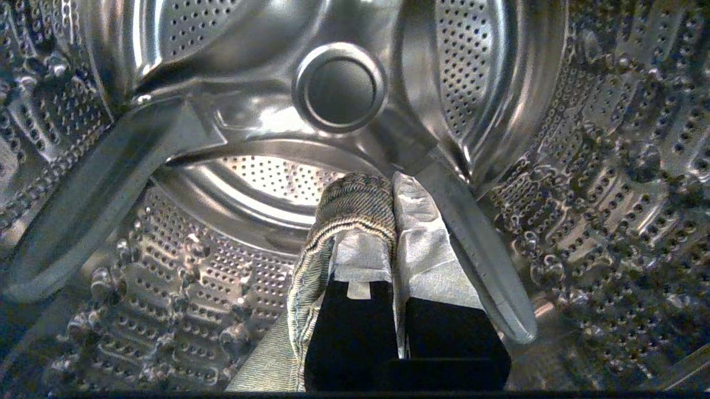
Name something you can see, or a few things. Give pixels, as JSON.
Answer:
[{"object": "steel drum", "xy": [339, 88]}, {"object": "clothes", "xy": [350, 205]}]

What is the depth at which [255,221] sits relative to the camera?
1.829 feet
